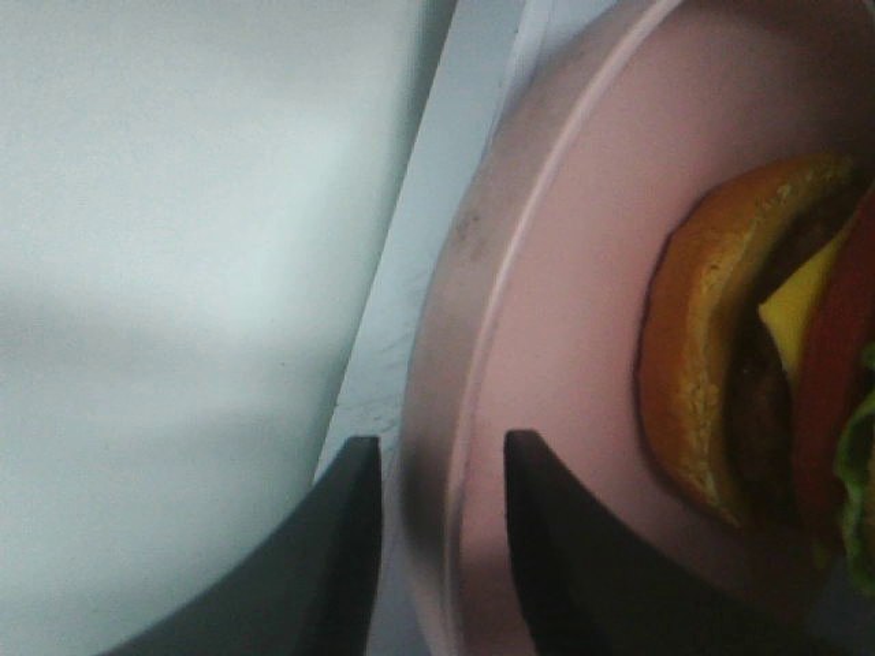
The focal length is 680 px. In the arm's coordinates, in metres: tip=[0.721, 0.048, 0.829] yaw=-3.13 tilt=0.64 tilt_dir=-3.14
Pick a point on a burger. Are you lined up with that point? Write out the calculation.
Burger: pixel (755, 379)
Spot straight below the gripper: (260, 338)
Error right in the image ≈ 0.102 m
Error up in the image ≈ -0.009 m
Image right, in the arm's axes = (cos(yaw), sin(yaw)) = (cos(-3.13), sin(-3.13)) = (-1.000, -0.012)
Image up, in the arm's axes = (-sin(yaw), cos(yaw)) = (0.012, -1.000)
Move = error right × image right + error up × image up = 0.102 × (-1.000, -0.012) + (-0.009) × (0.012, -1.000) = (-0.102, 0.008) m
Goal = tip + move = (0.721, 0.048) + (-0.102, 0.008) = (0.619, 0.056) m
Distance to move = √((-0.102)² + 0.008²) = 0.102 m
Lined up (within 0.02 m)? 0.102 ≥ 0.02, so no
